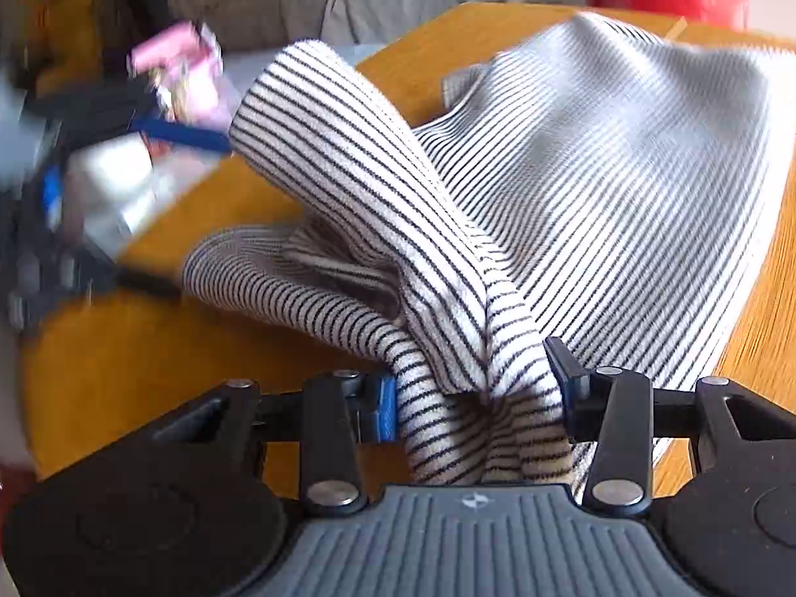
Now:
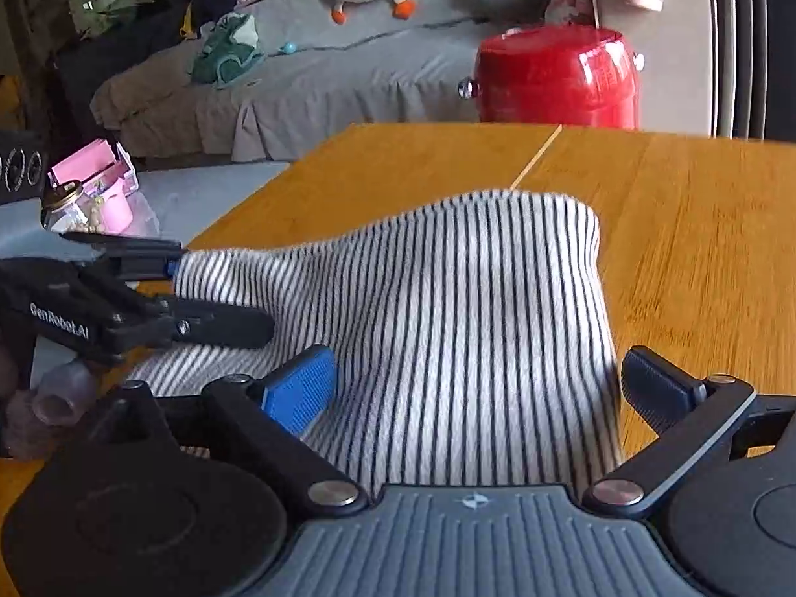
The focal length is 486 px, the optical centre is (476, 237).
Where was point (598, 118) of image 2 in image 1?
[709, 18]
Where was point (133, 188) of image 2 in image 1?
[218, 69]
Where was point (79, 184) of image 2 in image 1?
[163, 66]
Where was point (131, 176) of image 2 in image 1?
[216, 58]
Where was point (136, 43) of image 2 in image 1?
out of view
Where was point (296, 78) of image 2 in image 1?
out of view
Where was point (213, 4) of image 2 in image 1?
out of view
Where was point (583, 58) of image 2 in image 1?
out of view
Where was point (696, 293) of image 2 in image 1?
out of view
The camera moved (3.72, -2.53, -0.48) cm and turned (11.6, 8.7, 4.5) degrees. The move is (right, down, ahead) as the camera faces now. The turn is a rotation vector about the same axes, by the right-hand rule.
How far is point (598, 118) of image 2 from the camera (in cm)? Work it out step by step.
Same point in image 1: (709, 18)
Lens distortion: too large to triangulate
Depth by eye ≈ 68.5 cm
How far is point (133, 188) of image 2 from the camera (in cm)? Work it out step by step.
Same point in image 1: (218, 69)
Lens distortion: too large to triangulate
Depth by eye ≈ 93.6 cm
